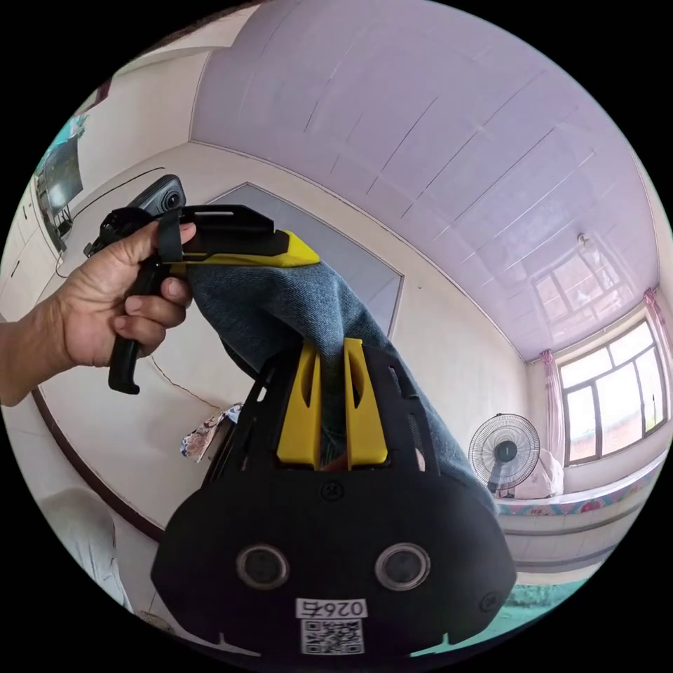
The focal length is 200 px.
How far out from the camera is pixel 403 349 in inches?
68.41

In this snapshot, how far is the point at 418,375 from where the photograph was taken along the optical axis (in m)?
1.700

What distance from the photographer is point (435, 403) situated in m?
1.665
